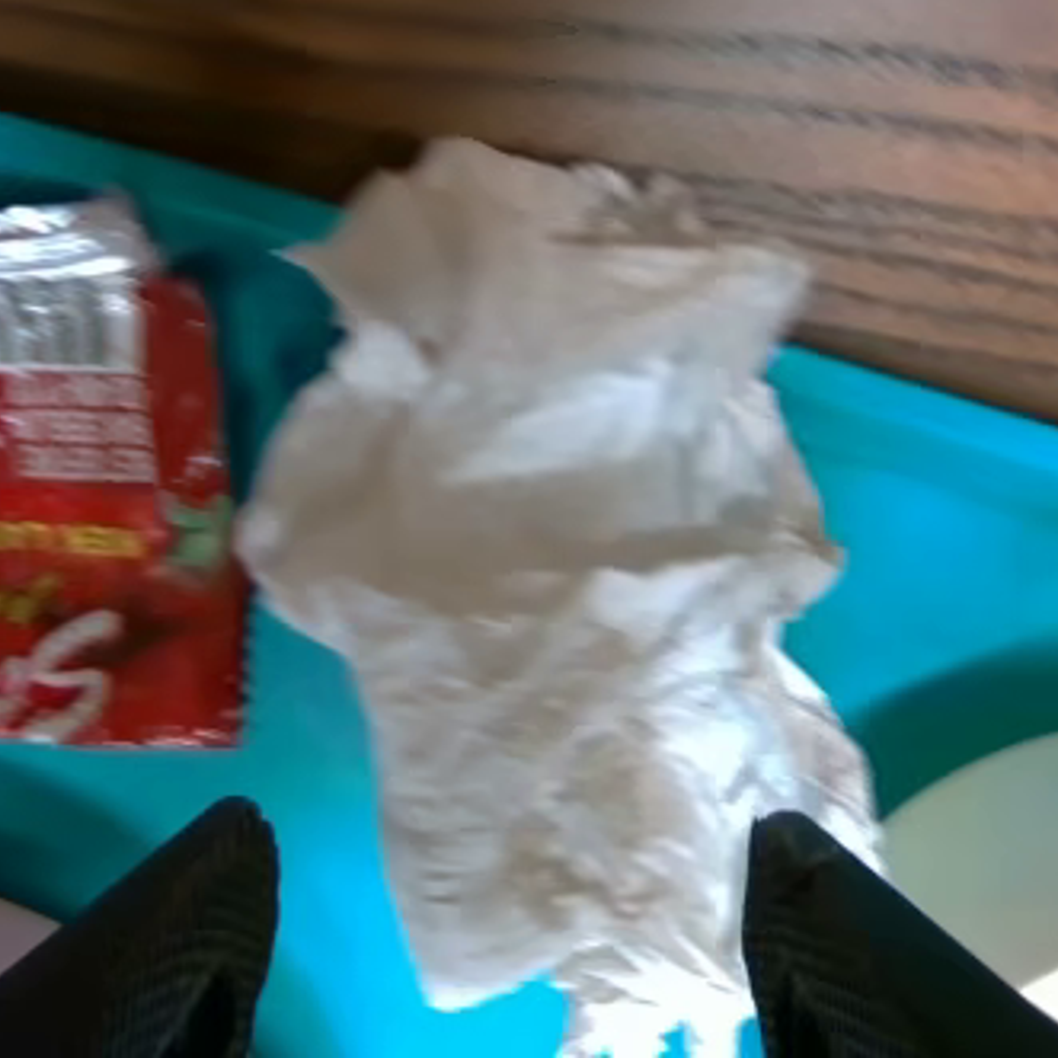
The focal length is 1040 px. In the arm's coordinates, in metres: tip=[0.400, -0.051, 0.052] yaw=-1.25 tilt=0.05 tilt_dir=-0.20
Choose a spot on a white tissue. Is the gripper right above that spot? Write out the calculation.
White tissue: pixel (535, 532)
Spot straight below the gripper: (505, 721)
Offset right in the image ~ 0.003 m
Offset up in the image ~ 0.021 m
Image right, in the arm's axes = (cos(yaw), sin(yaw)) = (cos(-1.25), sin(-1.25)) = (0.315, -0.949)
Image up, in the arm's axes = (-sin(yaw), cos(yaw)) = (0.949, 0.315)
Move = offset right * image right + offset up * image up = 0.003 * (0.315, -0.949) + 0.021 * (0.949, 0.315) = (0.021, 0.004) m
Target = tip + move = (0.400, -0.051) + (0.021, 0.004) = (0.421, -0.047) m
Length of the move = sqrt(0.021**2 + 0.004**2) = 0.021 m
Lined up (within 0.02 m)? 0.021 >= 0.02, so no
